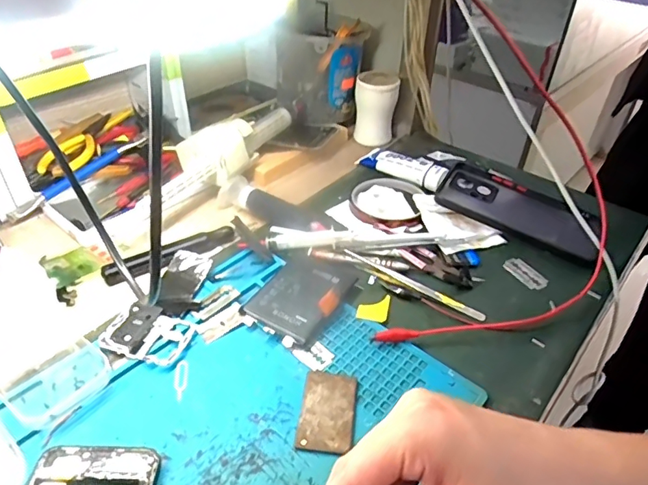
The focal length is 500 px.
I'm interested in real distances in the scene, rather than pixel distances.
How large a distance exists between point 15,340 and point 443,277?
1.178 feet

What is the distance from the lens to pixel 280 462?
31.6 centimetres

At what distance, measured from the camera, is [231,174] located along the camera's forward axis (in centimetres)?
53.0

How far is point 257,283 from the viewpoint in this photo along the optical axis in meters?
0.441

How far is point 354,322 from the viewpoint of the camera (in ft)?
1.348

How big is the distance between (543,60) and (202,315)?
108.0 centimetres

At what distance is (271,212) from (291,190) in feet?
0.202

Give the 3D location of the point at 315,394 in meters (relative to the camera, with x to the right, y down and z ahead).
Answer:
(-0.006, 0.108, 0.353)

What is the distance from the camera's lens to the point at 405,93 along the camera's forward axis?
627mm

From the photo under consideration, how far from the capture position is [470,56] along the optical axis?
124.1cm

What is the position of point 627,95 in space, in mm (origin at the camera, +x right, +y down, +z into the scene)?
(464, -225, 763)

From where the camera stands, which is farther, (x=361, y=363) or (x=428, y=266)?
(x=428, y=266)

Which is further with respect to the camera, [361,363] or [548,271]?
[548,271]

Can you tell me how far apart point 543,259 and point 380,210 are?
0.168 meters

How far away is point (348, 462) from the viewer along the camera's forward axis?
0.226m

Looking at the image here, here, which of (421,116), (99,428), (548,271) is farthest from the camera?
(421,116)

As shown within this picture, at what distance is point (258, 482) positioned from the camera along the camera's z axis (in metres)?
0.306

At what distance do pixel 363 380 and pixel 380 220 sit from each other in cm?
19.1

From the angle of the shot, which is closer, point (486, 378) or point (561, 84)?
point (486, 378)

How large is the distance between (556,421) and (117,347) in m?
0.423

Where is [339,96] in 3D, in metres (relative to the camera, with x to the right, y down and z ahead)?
(0.020, -0.187, 0.641)

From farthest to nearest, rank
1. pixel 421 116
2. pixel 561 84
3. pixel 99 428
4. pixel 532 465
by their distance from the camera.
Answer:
pixel 561 84
pixel 421 116
pixel 99 428
pixel 532 465

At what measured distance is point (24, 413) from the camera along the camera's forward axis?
0.331 m
